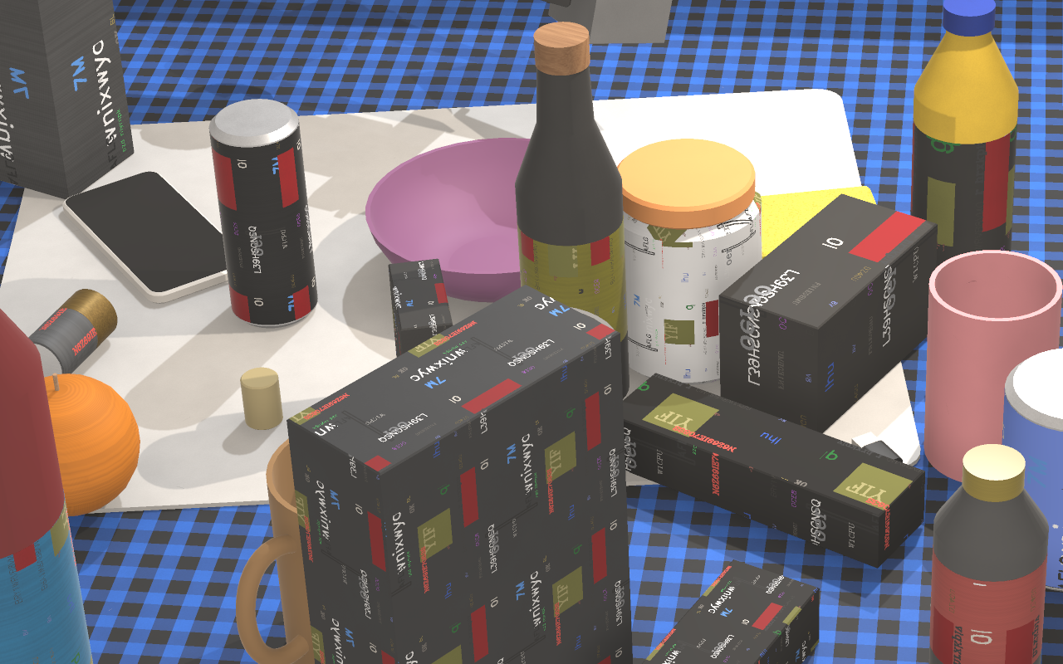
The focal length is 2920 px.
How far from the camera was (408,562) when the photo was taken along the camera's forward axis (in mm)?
1337

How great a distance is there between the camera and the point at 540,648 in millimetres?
1436

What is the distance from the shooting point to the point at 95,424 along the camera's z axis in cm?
158.6

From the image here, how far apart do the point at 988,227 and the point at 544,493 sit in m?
0.458

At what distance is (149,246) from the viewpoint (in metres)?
1.845

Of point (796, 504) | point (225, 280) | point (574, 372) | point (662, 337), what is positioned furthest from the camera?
point (225, 280)

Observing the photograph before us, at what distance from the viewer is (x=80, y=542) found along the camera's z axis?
63.35 inches

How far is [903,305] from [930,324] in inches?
4.10

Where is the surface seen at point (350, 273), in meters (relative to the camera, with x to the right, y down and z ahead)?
(-0.113, -0.037, 1.822)

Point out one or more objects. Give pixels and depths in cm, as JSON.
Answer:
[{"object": "bottle", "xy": [571, 190], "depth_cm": 160.3}]

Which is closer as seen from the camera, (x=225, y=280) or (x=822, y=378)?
(x=822, y=378)

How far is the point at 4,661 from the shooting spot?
137.5cm

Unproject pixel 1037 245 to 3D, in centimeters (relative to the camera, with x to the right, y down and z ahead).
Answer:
(31.5, -5.4, 181.6)

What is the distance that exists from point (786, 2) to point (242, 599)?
32.70 inches

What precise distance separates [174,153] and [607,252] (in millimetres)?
440

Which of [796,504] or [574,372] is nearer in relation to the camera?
[574,372]

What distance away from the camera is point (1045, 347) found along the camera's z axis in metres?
1.571

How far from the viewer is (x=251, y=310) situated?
69.51 inches
